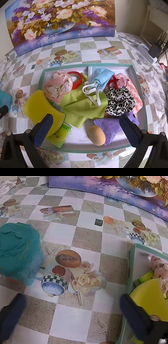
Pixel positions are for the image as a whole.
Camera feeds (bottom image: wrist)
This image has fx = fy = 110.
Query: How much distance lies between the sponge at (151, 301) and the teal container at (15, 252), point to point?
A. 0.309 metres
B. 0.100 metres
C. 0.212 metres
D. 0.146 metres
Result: C.
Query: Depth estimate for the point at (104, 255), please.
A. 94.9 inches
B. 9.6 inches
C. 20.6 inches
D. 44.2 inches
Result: B.
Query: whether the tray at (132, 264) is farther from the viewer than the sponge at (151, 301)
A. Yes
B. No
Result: A.
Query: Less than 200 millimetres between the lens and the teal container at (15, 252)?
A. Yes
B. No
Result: A.
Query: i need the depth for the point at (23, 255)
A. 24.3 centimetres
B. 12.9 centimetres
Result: B.
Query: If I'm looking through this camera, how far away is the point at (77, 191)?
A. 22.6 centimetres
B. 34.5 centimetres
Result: B.
